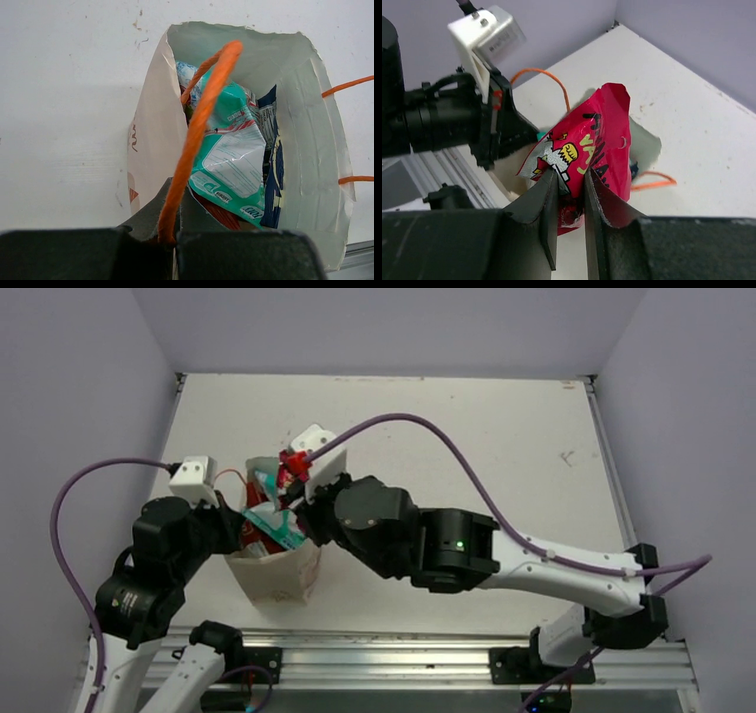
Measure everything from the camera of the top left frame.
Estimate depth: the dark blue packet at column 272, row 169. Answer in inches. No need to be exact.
9in.

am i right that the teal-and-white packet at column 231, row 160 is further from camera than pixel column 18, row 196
No.

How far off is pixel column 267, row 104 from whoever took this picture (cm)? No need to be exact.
25cm.

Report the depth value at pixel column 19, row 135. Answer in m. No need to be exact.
0.36m.

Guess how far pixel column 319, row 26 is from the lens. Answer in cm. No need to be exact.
57cm.

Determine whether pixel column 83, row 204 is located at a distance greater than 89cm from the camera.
No.

